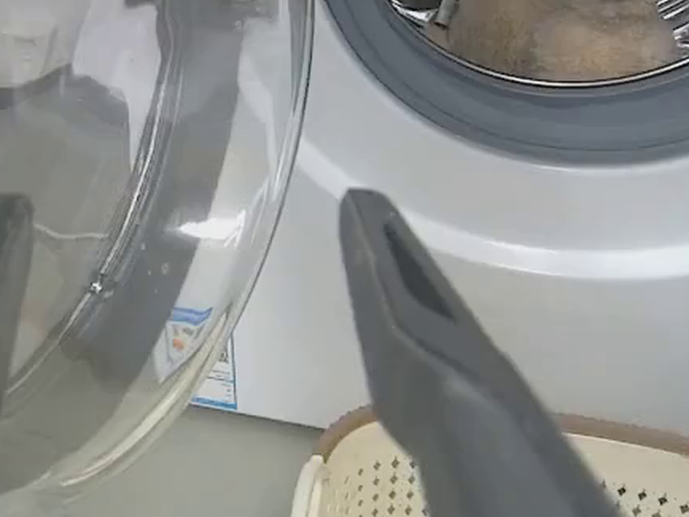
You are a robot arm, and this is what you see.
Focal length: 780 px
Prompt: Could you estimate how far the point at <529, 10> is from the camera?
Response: ~68.4 cm

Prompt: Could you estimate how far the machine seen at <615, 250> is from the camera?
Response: ~57.2 cm

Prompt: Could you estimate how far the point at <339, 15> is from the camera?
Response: ~48.9 cm

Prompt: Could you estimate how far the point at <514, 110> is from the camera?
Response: ~53.8 cm

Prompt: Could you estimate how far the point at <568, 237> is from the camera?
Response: ~57.2 cm

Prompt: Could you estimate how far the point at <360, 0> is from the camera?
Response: ~48.2 cm

